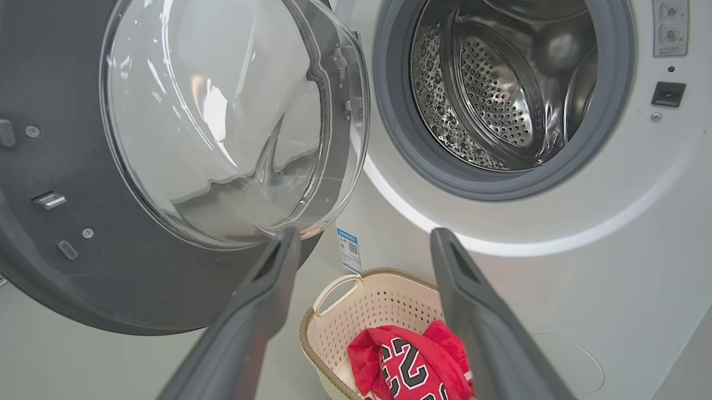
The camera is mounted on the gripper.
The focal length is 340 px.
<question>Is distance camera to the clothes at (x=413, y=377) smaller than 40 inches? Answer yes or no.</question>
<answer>Yes</answer>
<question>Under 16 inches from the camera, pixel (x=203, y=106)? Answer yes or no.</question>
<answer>Yes</answer>
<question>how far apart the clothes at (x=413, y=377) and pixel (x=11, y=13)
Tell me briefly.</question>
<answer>My estimate is 20.1 inches.</answer>
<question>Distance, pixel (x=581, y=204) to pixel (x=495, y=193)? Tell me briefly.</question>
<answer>Estimated: 3.9 inches.</answer>
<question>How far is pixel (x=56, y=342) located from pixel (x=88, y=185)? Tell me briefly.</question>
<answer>I get 29.1 inches.</answer>
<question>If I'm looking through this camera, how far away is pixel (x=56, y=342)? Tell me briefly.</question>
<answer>Somewhere near 26.7 inches.</answer>
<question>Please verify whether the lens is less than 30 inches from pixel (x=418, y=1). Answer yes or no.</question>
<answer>Yes</answer>
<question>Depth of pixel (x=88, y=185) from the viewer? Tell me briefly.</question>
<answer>Close to 8.2 inches.</answer>
